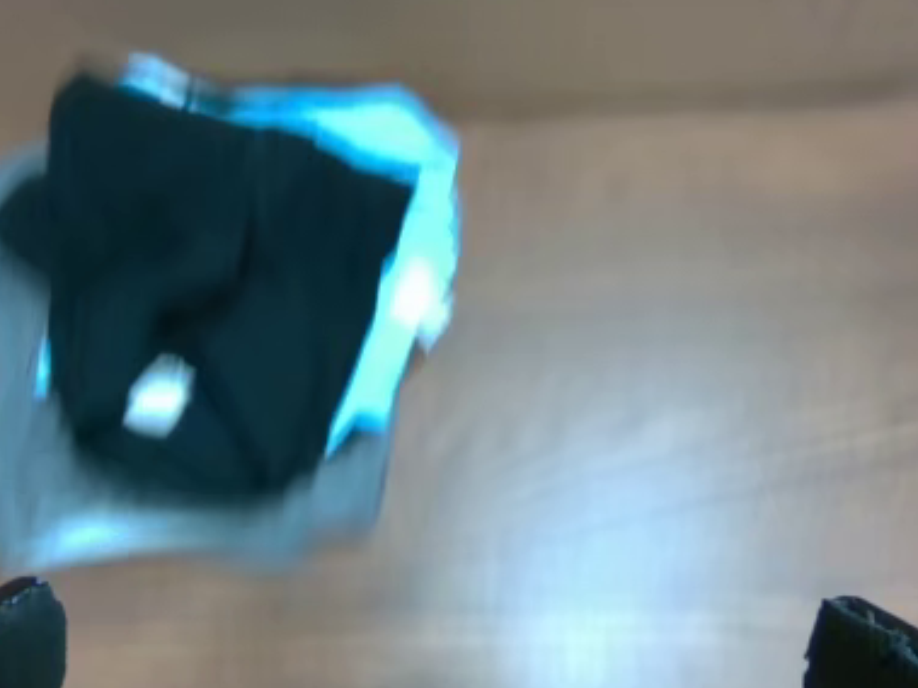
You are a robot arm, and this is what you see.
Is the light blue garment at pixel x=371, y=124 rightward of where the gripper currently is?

No

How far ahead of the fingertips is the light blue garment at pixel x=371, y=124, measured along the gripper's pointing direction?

41.1 cm

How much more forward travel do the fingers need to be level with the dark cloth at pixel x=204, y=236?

30.4 cm

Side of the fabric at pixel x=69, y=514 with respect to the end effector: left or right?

Left

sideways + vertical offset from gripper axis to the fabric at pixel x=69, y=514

Left 20.7 cm, then down 20.5 cm

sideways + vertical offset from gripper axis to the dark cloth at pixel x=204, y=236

Left 11.7 cm, then down 5.1 cm

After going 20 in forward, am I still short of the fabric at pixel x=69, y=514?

No

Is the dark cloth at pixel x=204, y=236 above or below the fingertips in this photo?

Above

